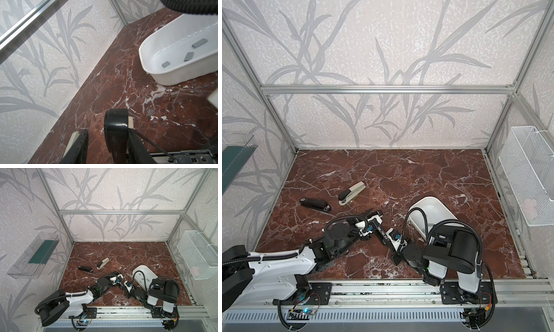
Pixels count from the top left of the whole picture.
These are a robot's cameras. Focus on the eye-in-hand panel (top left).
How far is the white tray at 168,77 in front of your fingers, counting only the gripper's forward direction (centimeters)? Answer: 12.3 centimeters
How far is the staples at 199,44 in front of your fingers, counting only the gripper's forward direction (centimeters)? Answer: 18.3 centimeters
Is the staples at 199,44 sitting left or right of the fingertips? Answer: right
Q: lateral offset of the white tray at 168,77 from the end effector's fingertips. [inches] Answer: right: 5.4 inches
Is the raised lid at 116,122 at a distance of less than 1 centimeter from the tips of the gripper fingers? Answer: no
